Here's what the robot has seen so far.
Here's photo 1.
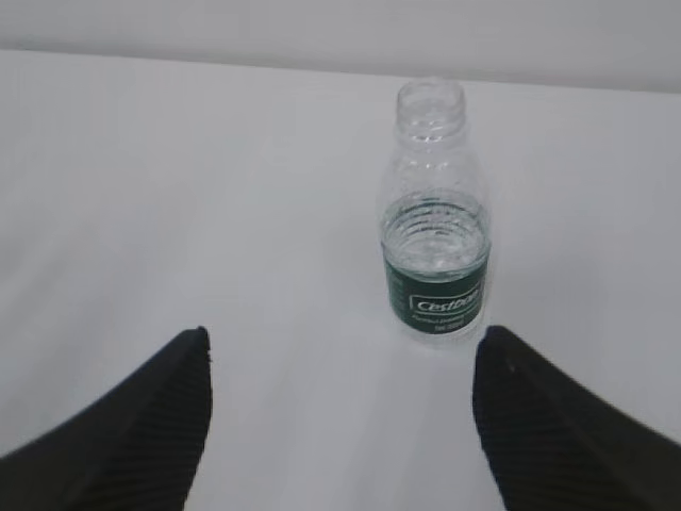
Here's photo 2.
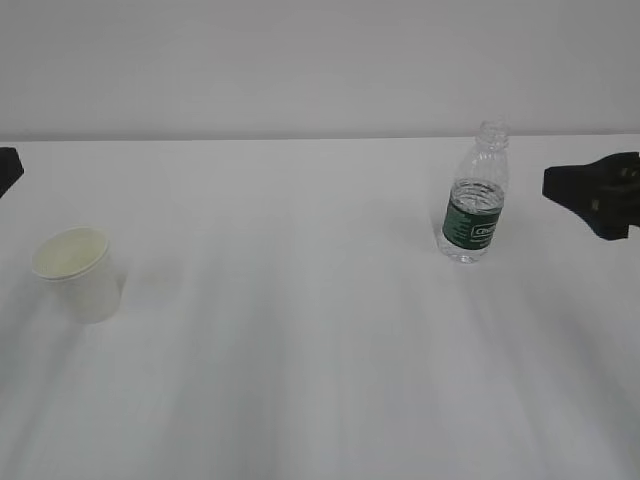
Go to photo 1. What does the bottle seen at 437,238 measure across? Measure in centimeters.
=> 5.6 centimeters
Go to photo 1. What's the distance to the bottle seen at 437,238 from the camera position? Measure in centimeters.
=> 26.3 centimeters
